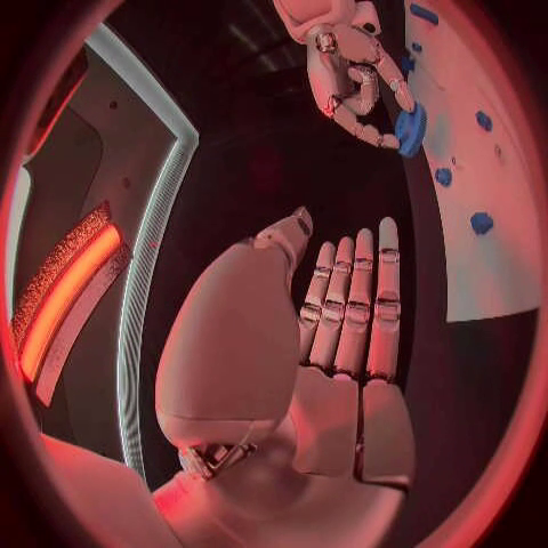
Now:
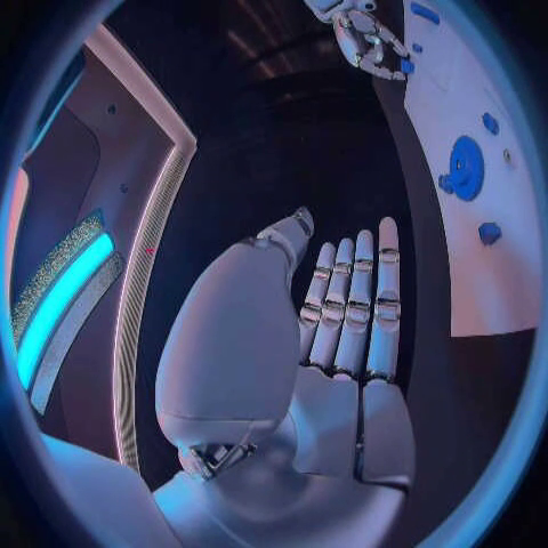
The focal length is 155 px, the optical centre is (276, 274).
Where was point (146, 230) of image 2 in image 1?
[149, 224]
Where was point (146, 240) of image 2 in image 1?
[150, 234]
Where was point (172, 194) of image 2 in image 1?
[175, 189]
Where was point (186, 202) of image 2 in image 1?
[189, 197]
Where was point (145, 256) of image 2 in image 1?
[149, 250]
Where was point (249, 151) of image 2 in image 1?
[252, 146]
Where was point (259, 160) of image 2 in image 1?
[262, 155]
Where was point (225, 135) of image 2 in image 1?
[227, 130]
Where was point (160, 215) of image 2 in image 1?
[162, 210]
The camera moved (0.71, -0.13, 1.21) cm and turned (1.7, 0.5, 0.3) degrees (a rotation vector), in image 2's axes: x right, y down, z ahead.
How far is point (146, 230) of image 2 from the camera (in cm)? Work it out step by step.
In image 1: (149, 224)
Lens distortion: too large to triangulate
Depth by eye: about 100.9 cm
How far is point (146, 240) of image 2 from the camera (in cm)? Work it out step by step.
In image 1: (150, 234)
Lens distortion: too large to triangulate
Depth by eye: about 100.3 cm
